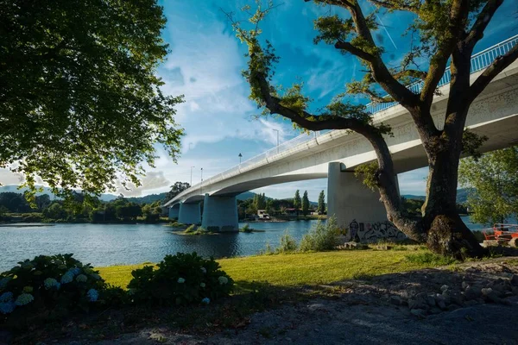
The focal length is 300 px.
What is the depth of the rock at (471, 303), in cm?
478.9
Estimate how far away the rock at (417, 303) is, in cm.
465.6
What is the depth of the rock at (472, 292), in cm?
503.9
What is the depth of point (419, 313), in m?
4.453
